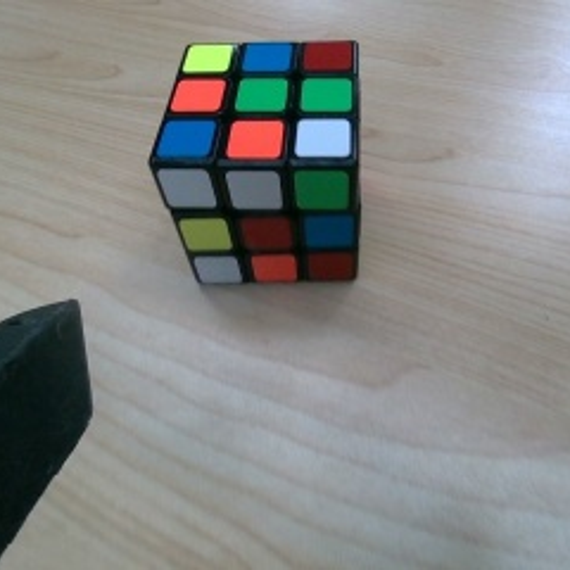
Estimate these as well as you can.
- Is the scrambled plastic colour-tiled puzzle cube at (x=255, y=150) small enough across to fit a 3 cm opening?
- no
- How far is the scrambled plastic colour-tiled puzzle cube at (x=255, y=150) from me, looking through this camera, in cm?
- 14.1 cm
